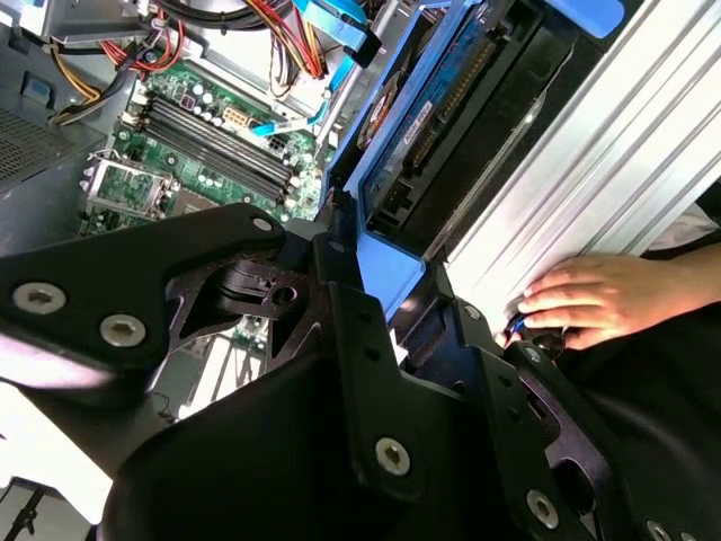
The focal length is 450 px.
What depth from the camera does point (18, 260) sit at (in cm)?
6.6

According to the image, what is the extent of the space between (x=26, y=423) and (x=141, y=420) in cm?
1.5

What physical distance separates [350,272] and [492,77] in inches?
2.73

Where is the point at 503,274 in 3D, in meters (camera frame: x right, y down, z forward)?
(0.161, 0.007, 0.498)

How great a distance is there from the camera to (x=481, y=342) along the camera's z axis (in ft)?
0.373

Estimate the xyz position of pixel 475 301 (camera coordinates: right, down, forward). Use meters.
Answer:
(0.135, 0.038, 0.515)

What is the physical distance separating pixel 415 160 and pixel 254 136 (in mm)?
295

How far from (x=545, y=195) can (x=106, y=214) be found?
43.7cm

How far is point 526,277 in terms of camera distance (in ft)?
1.642

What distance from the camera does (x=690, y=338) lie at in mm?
612

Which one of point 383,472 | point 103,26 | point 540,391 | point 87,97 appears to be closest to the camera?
point 383,472

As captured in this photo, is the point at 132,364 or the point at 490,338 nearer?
the point at 132,364

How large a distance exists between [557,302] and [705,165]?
0.194 meters

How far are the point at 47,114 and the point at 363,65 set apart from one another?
0.335 metres

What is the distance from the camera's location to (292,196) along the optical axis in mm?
422

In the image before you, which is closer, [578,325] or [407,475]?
[407,475]

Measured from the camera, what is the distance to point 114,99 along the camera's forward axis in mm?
389

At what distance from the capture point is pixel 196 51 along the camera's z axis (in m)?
0.369

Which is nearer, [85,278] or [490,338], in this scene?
[85,278]

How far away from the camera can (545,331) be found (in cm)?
48.3

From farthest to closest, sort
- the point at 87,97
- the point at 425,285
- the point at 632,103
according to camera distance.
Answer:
the point at 632,103, the point at 87,97, the point at 425,285

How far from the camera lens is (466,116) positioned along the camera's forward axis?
0.130m

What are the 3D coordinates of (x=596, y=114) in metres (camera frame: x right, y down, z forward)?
(0.221, -0.143, 0.411)
